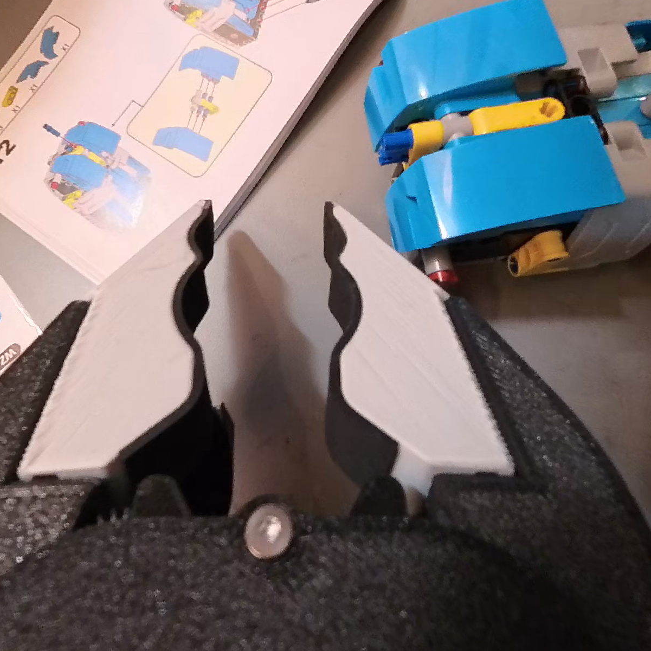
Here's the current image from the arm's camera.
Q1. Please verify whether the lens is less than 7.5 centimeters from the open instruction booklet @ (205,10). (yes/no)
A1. No.

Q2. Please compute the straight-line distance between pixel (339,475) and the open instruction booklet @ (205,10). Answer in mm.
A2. ~185 millimeters.

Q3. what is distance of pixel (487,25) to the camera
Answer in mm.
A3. ~112 millimeters.

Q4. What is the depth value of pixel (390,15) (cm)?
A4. ~17.6 centimeters.

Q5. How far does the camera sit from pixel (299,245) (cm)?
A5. ~16.0 centimeters.

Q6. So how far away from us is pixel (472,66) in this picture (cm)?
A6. ~11.2 centimeters.

